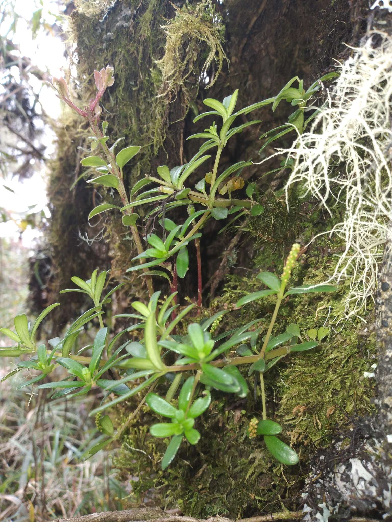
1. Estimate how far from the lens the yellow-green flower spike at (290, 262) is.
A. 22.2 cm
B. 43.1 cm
A
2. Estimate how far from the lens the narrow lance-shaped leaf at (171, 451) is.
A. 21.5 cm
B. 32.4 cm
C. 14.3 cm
A
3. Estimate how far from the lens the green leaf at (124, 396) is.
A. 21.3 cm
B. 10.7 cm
A
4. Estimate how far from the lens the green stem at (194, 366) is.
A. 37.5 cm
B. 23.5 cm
B
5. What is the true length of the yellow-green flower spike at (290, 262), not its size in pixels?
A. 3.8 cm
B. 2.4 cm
B
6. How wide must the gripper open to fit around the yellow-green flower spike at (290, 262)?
0.5 cm.
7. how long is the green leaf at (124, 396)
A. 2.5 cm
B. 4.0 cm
B
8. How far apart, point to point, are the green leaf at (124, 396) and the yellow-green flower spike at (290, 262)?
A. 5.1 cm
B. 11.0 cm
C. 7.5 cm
B
